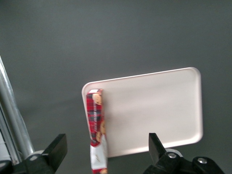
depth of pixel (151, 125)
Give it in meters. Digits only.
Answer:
0.462
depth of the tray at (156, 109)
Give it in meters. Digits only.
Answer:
0.453
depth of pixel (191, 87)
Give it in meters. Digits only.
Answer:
0.444
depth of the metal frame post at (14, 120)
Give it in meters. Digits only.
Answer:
0.441
